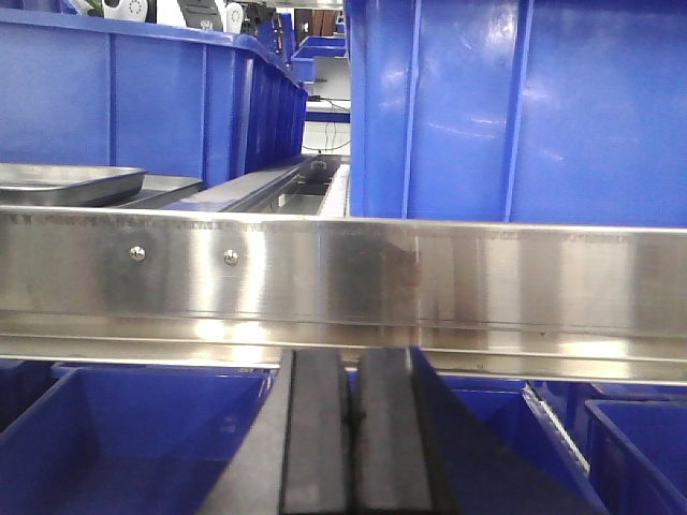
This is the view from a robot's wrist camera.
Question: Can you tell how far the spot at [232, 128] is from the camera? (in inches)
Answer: Close to 22.6in.

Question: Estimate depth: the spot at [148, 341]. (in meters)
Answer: About 0.329m from the camera.

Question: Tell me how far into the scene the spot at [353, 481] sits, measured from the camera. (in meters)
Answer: Looks like 0.077m.

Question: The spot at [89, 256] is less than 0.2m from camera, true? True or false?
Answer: False

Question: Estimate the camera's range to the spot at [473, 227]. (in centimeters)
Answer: About 30.8cm.

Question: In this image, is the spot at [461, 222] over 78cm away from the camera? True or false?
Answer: False

